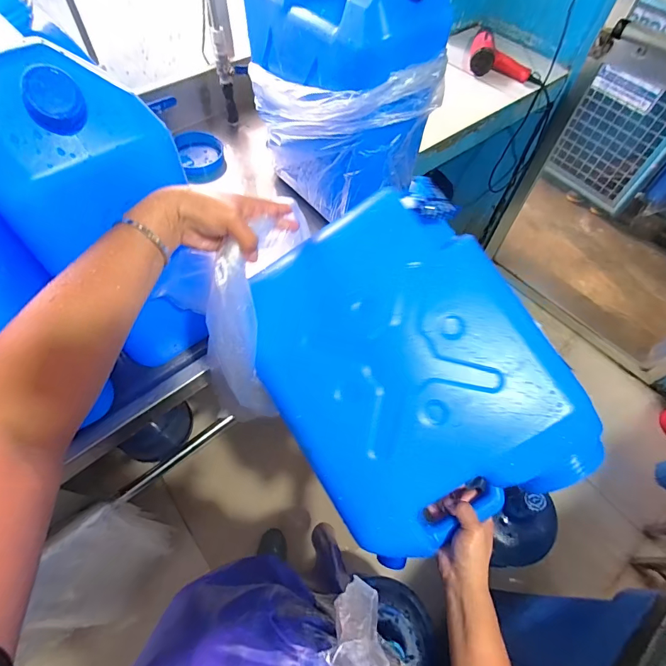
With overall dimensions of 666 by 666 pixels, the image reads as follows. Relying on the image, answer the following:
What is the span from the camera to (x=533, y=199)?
2386 millimetres

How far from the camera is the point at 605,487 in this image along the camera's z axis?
136.2 centimetres

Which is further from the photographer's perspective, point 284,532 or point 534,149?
point 534,149

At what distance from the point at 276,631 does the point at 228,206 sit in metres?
0.352

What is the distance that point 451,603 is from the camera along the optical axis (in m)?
0.446

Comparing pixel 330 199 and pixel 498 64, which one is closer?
pixel 330 199

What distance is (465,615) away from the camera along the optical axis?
0.430 meters

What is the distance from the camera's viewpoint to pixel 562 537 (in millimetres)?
1420

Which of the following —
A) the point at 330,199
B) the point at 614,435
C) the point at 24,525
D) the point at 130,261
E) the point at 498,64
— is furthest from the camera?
the point at 614,435

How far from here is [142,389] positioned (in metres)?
0.586

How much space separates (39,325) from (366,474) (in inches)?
13.40

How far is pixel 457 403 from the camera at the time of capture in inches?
16.86

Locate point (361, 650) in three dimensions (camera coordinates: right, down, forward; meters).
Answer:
(0.019, 0.214, 0.257)

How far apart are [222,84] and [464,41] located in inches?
38.12

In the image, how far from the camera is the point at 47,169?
313 mm

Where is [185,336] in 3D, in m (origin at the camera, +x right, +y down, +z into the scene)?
(-0.227, 0.005, 0.585)

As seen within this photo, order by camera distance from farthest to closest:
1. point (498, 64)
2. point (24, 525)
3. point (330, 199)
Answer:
point (498, 64) > point (330, 199) > point (24, 525)

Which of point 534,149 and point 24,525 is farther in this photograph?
point 534,149

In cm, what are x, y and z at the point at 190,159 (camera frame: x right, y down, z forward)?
(-32.8, -39.9, 87.7)

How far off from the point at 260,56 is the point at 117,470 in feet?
4.256

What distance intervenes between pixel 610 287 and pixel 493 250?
2.244ft

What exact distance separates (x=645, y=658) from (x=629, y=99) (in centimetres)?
229.9

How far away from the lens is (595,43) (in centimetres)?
111.5
